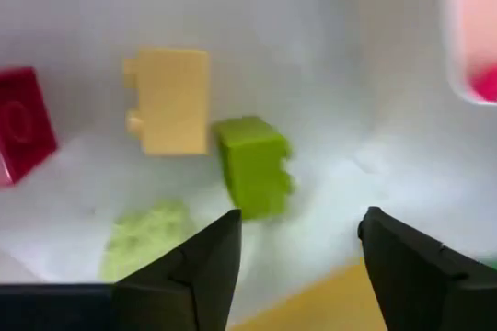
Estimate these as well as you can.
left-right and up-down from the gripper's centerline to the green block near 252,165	left by 1.8 cm and up by 1.8 cm
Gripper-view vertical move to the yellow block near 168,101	up
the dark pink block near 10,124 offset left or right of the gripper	left by 9.2 cm
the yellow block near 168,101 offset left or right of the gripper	left by 4.3 cm
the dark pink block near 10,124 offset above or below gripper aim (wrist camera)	up by 3.7 cm
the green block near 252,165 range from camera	11.1 cm
